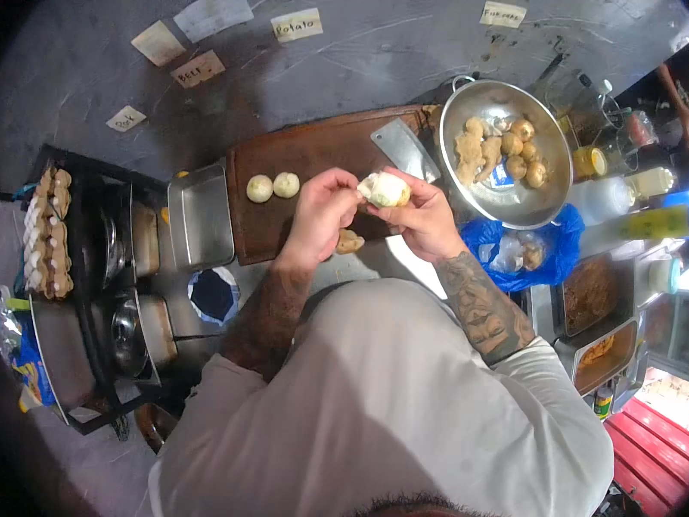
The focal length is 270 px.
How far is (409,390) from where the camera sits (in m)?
0.236

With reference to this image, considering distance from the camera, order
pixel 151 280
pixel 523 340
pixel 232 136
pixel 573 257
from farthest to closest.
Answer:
1. pixel 151 280
2. pixel 232 136
3. pixel 573 257
4. pixel 523 340

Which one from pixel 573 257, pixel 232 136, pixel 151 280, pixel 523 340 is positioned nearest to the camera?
pixel 523 340

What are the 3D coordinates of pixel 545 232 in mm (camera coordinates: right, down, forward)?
(492, -59, 510)

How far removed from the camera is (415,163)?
1.770 feet

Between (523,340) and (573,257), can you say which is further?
(573,257)

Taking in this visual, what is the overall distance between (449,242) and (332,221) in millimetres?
154

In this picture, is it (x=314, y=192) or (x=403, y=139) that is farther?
(x=403, y=139)

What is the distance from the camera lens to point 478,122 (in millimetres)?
482

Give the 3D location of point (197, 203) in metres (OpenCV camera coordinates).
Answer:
(-0.396, -0.141, 0.617)

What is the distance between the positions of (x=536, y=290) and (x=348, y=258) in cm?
51.5

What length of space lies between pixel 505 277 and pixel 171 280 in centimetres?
88.2

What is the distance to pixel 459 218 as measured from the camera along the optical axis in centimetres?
56.8

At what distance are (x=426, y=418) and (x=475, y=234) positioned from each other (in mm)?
377

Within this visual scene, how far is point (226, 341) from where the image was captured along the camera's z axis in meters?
0.333

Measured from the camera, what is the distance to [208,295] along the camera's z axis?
63.6cm

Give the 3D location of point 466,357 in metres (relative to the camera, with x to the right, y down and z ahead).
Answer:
(0.150, 0.125, 0.287)

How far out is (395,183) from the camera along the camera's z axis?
308 mm

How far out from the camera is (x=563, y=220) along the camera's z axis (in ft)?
1.382

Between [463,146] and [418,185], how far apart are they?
0.291 m

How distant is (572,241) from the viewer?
42.0 cm

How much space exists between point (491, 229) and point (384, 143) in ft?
0.990

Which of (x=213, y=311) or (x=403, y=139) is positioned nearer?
(x=403, y=139)
